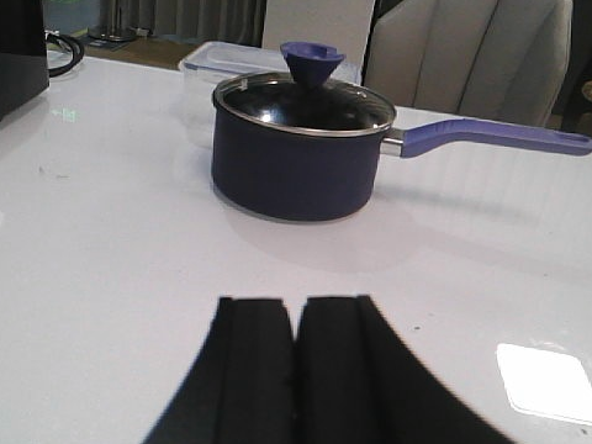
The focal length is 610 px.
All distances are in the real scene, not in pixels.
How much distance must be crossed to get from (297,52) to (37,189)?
0.263 metres

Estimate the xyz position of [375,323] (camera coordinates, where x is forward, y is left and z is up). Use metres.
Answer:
(0.108, -0.014, -0.018)

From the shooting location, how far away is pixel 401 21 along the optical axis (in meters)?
1.542

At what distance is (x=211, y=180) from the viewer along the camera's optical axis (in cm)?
59.9

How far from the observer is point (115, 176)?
1.888 ft

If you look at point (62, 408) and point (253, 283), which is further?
point (253, 283)

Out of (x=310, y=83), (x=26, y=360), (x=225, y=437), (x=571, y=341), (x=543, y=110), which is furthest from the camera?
(x=543, y=110)

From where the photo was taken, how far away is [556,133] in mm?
544

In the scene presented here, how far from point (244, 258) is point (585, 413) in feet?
0.831

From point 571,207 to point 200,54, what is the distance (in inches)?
17.90

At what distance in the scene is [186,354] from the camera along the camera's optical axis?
1.251 ft

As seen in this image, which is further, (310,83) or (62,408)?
(310,83)

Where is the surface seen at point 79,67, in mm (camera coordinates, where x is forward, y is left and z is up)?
(863, 313, 224)

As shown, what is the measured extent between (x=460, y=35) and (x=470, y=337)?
1.292 m

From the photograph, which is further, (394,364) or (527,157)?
(527,157)

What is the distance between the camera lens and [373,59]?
1565 millimetres

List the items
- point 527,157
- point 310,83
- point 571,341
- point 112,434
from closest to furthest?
1. point 112,434
2. point 571,341
3. point 310,83
4. point 527,157

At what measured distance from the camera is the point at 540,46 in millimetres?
1436

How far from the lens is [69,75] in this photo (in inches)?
32.44

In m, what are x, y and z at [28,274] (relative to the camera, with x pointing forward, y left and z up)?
(0.427, 0.187, -0.036)

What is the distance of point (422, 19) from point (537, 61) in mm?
307

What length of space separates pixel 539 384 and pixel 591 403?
0.102ft

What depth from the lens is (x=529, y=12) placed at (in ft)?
4.821
